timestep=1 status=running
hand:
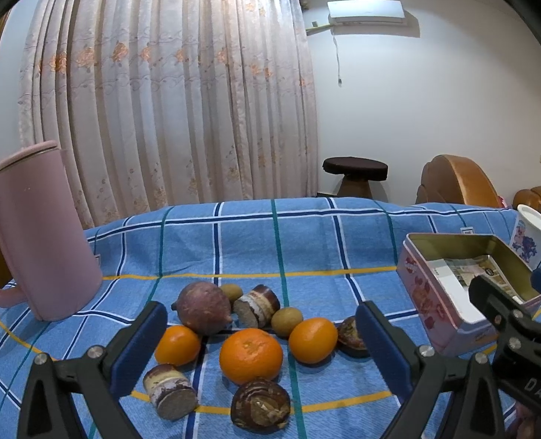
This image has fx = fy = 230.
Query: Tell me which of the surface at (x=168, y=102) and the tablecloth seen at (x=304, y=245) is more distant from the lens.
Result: surface at (x=168, y=102)
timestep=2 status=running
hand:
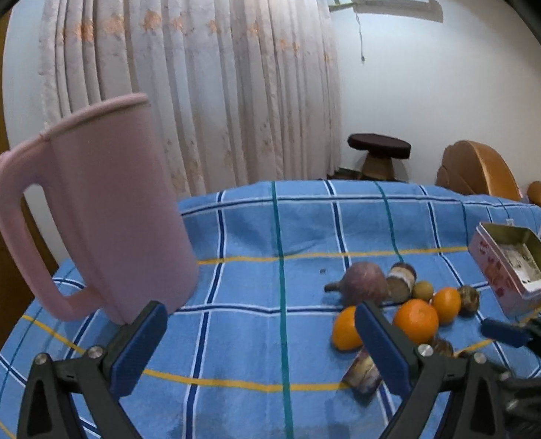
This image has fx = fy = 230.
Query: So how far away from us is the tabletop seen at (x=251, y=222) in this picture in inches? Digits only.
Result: 11.6
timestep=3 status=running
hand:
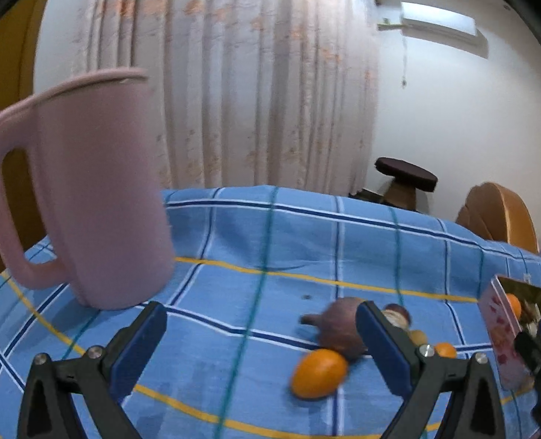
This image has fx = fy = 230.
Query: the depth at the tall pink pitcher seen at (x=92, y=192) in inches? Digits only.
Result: 5.3
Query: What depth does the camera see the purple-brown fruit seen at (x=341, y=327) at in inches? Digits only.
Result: 5.5
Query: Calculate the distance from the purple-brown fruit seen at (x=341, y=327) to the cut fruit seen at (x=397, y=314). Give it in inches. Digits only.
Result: 2.5
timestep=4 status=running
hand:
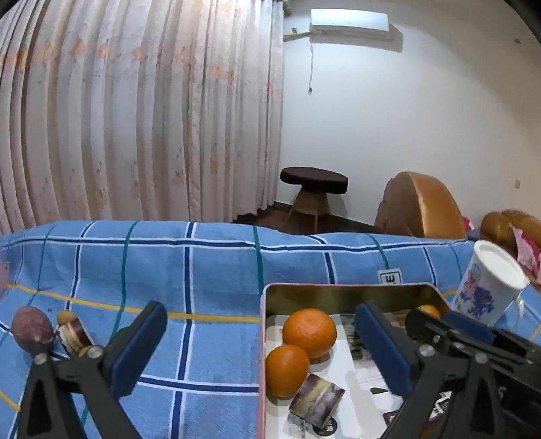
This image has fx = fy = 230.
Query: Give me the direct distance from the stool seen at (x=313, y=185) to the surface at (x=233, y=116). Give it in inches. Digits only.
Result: 33.9
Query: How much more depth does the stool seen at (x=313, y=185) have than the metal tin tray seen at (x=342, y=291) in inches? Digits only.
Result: 65.0
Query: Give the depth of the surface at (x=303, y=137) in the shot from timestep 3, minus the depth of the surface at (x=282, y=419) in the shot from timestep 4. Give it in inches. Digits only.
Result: 46.8
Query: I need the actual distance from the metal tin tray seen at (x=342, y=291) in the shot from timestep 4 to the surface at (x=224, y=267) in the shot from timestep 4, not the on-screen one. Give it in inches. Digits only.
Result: 4.8
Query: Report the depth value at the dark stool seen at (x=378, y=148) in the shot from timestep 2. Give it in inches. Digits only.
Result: 68.0
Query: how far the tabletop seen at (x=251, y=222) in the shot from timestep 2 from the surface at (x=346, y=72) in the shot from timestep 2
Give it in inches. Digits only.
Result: 97.6
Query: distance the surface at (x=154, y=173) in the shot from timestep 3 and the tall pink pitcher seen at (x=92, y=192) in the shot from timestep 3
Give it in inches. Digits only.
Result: 2.7
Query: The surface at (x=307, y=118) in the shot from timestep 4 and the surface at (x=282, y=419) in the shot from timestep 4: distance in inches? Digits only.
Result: 97.2
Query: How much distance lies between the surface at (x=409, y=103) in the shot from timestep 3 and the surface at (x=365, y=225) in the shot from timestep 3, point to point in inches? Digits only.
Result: 93.9
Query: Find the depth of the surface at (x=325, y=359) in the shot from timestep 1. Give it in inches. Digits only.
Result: 6.1
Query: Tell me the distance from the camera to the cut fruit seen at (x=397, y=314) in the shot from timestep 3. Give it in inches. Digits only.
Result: 6.3
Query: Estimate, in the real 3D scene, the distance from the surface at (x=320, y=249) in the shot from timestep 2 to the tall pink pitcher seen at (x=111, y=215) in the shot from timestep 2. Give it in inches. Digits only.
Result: 9.0
